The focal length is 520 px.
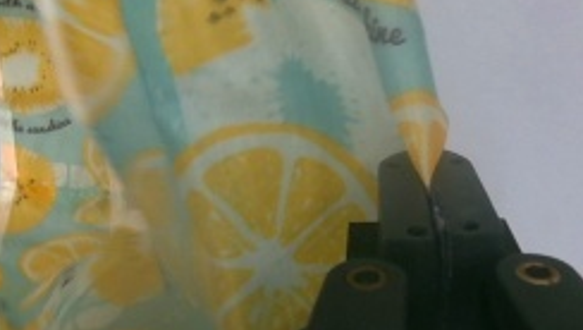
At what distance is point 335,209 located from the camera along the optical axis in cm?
13.2

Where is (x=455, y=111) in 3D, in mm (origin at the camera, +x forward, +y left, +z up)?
(338, -111, 36)

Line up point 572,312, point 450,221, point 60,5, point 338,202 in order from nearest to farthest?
point 572,312
point 450,221
point 338,202
point 60,5

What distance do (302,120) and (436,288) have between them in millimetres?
66

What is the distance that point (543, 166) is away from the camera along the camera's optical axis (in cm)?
32.4

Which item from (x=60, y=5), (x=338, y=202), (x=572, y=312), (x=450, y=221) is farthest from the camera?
(x=60, y=5)

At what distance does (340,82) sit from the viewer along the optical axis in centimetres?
13.2

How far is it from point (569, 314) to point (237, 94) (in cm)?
9.8

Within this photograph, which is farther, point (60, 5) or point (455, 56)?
point (455, 56)

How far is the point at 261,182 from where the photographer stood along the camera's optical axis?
0.135 metres

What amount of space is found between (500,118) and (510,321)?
0.296m

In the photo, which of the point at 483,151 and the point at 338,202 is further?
the point at 483,151

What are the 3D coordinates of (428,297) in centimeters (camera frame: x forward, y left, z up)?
(8.0, -2.2, -2.1)

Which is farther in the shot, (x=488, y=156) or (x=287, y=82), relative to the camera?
(x=488, y=156)

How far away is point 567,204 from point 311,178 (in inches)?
10.11

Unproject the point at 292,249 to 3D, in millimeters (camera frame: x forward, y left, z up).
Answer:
(134, -1, -22)

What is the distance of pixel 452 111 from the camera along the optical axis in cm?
33.9

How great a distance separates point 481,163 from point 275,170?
236 millimetres

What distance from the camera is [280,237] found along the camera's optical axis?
13.4cm

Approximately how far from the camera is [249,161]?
13.6 cm

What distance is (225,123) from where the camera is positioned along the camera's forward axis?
0.137 meters

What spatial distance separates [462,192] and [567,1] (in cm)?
31.1

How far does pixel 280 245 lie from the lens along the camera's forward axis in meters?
0.134
